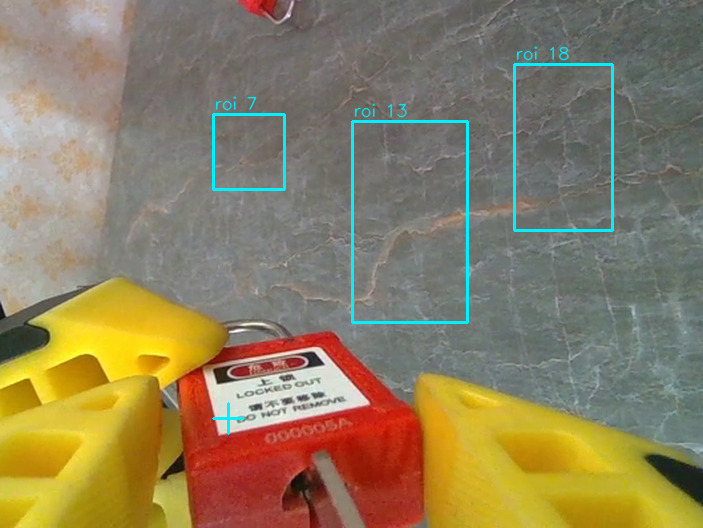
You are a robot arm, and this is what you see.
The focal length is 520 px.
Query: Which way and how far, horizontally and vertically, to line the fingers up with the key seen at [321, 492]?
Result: 0.2 inches to the right / 0.1 inches down
